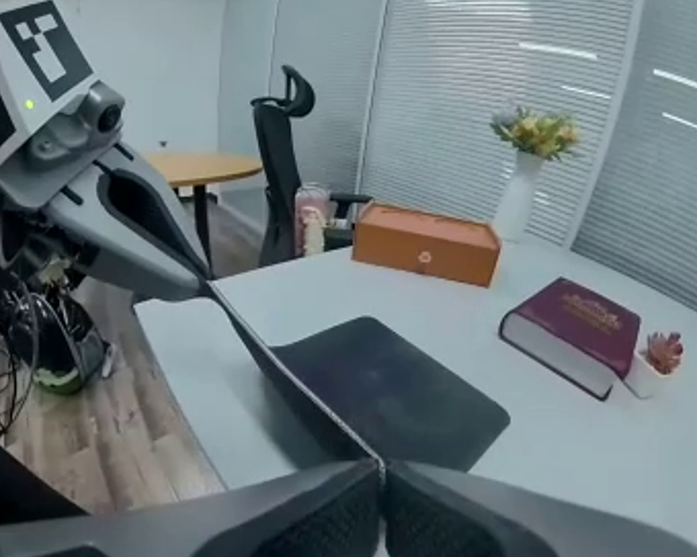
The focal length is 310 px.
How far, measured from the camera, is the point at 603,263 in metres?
0.858

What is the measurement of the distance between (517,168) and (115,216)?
2.726 feet

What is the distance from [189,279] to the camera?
186 millimetres

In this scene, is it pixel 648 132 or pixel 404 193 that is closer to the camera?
pixel 648 132

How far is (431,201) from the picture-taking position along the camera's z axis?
1.359 metres

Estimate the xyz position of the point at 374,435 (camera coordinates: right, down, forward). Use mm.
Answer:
(18, 125, 227)

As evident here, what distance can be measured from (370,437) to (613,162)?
1120 millimetres

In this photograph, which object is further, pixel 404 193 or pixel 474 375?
pixel 404 193

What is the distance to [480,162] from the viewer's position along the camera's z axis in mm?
1138

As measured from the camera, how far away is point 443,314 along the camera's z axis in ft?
1.328

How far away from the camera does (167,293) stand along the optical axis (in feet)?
0.596

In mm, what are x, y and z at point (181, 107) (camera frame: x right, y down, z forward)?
(-1577, -1606, 2607)

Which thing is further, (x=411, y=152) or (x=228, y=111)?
(x=228, y=111)

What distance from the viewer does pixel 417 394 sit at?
10.59 inches

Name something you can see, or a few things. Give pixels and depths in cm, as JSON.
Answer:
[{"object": "mat", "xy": [390, 388], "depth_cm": 27.4}]

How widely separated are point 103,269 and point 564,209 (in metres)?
1.186

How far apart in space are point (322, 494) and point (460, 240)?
462 millimetres

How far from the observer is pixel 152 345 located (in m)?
0.300
